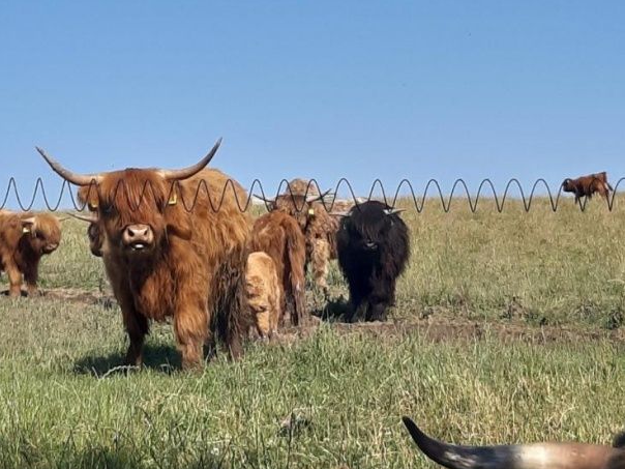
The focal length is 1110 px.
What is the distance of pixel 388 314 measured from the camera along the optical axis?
16.4 metres

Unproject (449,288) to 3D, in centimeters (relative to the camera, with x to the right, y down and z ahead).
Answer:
(222, 87, 1802)

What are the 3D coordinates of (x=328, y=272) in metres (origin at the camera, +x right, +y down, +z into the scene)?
(0.32, 0.77, 22.25)

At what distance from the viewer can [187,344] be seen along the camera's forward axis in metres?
9.71

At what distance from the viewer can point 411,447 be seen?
19.2ft

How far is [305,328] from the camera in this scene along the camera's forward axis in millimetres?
13581

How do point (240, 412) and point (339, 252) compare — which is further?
point (339, 252)

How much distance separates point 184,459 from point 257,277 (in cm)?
740

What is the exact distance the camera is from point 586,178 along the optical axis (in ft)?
105

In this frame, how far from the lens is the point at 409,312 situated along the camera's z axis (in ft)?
54.5

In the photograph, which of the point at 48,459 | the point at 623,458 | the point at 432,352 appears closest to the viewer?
the point at 623,458

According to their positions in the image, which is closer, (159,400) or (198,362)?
(159,400)

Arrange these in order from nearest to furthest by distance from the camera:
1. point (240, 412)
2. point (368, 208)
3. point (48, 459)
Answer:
1. point (48, 459)
2. point (240, 412)
3. point (368, 208)

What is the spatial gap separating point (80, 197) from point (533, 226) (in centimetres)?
1877

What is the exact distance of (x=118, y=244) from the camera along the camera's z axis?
31.0 ft

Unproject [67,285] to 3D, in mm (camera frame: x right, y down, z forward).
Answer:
(-5071, 1051, 22975)

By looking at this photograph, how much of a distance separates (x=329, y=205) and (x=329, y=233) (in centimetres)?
304

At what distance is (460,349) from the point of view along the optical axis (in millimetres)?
9202

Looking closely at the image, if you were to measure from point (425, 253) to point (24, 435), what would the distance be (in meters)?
19.5

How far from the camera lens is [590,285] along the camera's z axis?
17726 millimetres

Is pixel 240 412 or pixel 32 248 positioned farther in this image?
pixel 32 248

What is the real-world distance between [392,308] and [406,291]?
1.64 meters

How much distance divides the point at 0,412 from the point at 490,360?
12.6 feet
